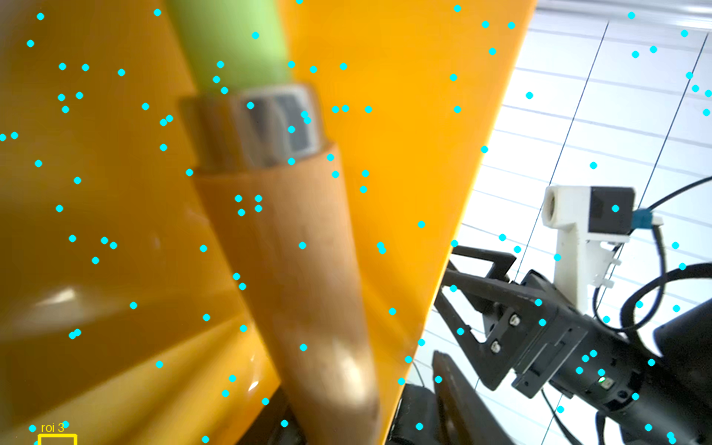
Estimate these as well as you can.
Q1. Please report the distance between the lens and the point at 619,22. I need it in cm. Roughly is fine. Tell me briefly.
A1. I'd say 51 cm.

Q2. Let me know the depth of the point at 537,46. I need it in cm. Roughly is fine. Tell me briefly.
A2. Roughly 55 cm from the viewpoint.

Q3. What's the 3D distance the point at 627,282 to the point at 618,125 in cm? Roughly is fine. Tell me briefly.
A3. About 31 cm, straight-line.

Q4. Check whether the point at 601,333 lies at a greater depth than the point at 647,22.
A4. Nope.

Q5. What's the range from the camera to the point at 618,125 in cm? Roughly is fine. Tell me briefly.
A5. That's 52 cm.

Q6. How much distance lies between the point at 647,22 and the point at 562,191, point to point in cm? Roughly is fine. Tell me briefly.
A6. approx 63 cm

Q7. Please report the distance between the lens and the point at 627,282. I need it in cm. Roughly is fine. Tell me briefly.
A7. Estimated at 53 cm.

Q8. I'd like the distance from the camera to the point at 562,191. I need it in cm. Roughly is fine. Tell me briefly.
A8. Depth: 18 cm.

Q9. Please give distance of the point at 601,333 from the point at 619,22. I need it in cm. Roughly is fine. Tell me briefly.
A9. It's about 66 cm.

